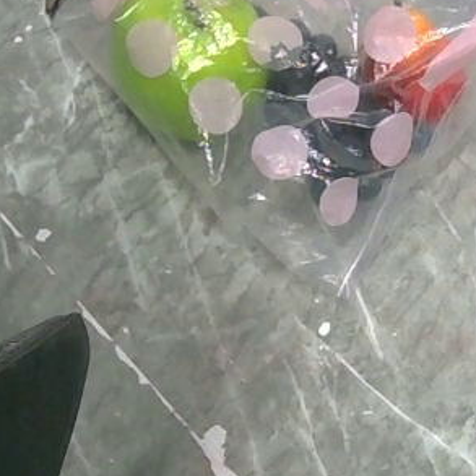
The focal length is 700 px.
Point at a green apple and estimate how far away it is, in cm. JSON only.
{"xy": [210, 25], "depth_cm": 31.5}
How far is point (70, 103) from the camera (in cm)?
37.0
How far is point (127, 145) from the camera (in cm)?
36.9
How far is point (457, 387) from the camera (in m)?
0.36
